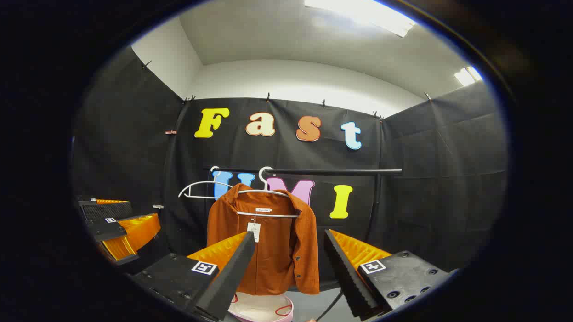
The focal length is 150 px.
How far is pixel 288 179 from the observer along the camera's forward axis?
3.285 feet

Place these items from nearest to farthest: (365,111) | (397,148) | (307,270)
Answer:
(307,270), (397,148), (365,111)

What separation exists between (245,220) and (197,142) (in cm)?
87.1

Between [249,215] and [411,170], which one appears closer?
[249,215]

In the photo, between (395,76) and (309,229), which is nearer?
(309,229)

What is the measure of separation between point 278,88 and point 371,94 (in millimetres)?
1256

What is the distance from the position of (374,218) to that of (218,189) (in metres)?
1.261

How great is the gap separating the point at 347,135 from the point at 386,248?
1.169 m

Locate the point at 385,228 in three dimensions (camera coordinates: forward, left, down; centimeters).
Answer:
(89.7, -82.4, 63.3)

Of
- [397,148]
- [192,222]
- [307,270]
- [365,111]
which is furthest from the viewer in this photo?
[365,111]

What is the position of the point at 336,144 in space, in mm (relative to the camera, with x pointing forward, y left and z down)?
(1156, -407, -156)

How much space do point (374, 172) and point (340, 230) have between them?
88.2 centimetres

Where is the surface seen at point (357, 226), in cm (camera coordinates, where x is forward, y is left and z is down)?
(97.7, -57.0, 59.7)

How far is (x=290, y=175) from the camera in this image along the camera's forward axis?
1.010m

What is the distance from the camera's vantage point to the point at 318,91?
149.3 centimetres

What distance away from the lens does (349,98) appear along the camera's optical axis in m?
1.442

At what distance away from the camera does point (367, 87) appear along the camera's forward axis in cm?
161.7

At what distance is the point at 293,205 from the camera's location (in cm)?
47.1

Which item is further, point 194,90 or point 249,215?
point 194,90

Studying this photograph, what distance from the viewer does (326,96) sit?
1421mm

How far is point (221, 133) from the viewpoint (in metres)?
1.038

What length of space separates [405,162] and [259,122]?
1283 mm

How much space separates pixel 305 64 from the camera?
1.673m
